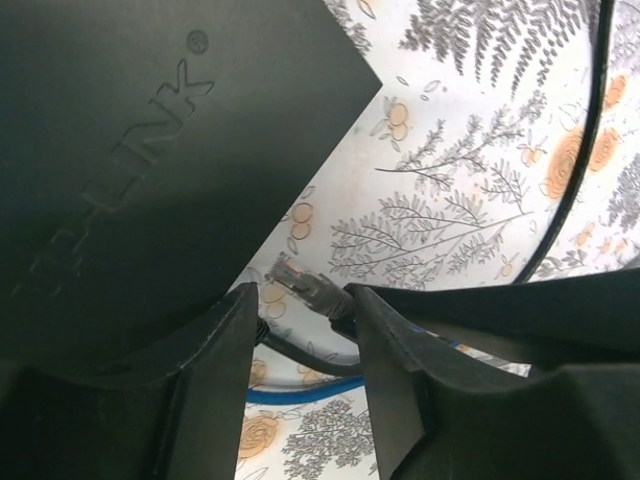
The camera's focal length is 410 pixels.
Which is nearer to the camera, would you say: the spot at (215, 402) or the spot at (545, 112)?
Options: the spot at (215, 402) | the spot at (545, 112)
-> the spot at (215, 402)
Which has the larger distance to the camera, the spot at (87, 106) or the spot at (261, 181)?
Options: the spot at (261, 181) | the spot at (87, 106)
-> the spot at (261, 181)
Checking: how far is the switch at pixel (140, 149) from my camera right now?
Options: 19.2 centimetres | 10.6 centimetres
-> 10.6 centimetres
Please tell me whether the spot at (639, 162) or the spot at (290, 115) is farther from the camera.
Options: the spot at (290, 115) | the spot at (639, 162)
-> the spot at (639, 162)
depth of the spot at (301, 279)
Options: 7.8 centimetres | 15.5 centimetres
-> 15.5 centimetres
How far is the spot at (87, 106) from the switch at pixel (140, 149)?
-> 1.6 centimetres
